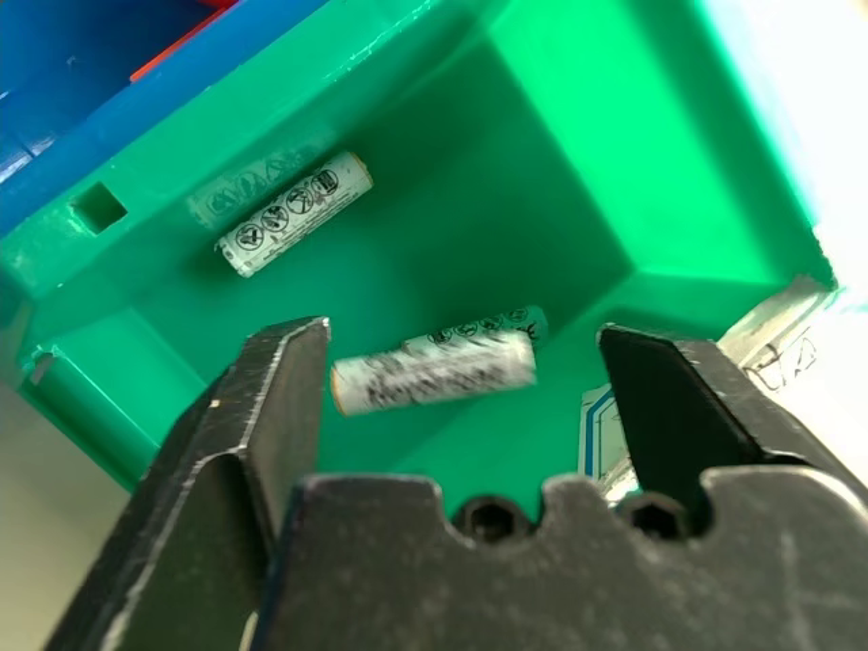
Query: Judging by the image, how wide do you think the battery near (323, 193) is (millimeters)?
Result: Around 15 mm.
